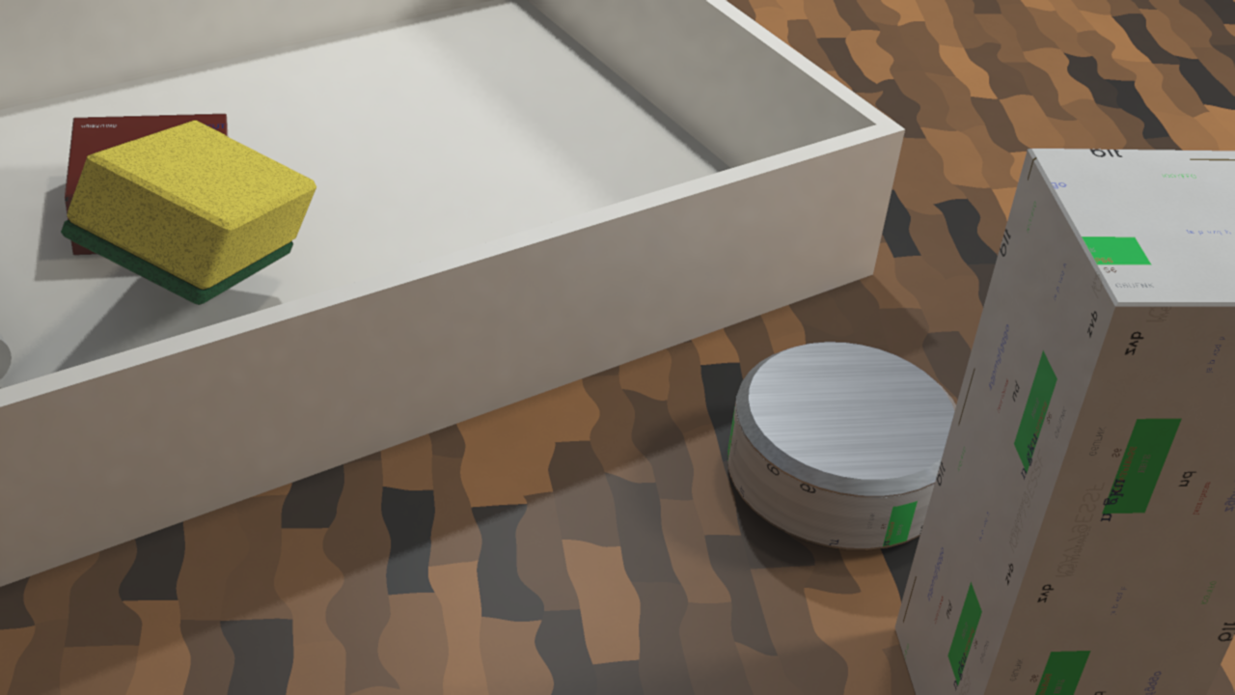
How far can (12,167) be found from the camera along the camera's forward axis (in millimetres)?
742

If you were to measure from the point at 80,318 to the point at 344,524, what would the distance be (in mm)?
158

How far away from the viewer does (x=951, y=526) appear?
0.52m

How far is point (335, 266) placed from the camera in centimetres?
70.4

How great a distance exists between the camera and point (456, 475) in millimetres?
615

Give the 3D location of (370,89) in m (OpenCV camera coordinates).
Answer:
(-0.123, -0.128, 0.821)

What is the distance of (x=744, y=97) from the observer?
0.77 meters

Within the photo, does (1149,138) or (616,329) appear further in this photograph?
(1149,138)

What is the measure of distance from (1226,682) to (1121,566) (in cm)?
14.0

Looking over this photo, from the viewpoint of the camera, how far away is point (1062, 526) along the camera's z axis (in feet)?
1.46

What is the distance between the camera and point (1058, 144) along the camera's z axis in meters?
0.84

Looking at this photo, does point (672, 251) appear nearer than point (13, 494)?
No

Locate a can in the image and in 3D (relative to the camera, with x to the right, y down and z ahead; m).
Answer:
[839, 444], at (0.080, 0.035, 0.593)

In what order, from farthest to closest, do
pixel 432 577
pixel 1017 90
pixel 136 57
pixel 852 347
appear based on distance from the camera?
pixel 1017 90
pixel 136 57
pixel 852 347
pixel 432 577

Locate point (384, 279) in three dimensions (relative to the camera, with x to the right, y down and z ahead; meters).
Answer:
(-0.082, -0.024, 0.581)

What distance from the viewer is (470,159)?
779 mm

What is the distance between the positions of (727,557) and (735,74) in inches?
10.46

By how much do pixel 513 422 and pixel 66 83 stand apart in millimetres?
309
